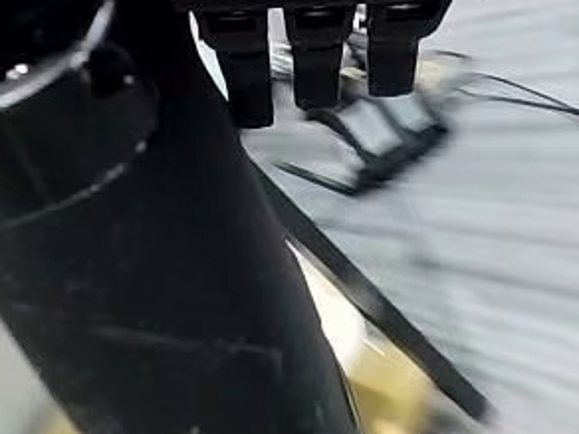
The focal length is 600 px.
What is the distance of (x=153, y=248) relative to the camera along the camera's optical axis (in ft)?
0.22

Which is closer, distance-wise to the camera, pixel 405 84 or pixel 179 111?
pixel 179 111

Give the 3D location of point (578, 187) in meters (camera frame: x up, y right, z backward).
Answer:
(0.050, 0.448, -0.971)

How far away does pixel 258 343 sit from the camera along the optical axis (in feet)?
0.27

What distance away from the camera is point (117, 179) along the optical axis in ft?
0.20

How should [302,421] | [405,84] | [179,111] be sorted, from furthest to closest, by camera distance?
[405,84] → [302,421] → [179,111]

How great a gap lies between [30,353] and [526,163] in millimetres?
1082

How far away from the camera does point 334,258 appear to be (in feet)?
2.05

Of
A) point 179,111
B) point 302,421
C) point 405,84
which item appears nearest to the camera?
point 179,111

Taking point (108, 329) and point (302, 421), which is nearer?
point (108, 329)

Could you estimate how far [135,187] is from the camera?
6.3 centimetres

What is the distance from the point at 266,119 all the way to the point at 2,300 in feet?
0.31

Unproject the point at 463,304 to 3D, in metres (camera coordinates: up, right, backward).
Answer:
(-0.133, 0.272, -0.991)

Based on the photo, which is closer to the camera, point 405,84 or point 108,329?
point 108,329

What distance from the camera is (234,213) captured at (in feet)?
0.24

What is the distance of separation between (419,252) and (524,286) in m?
0.21

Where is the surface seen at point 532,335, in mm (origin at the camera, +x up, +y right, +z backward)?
(-162, 338, -892)

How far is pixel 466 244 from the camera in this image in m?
1.05

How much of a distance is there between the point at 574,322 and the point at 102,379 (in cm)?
89.9

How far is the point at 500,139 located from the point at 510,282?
0.956 ft

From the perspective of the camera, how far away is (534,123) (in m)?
1.09

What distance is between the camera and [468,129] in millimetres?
1174
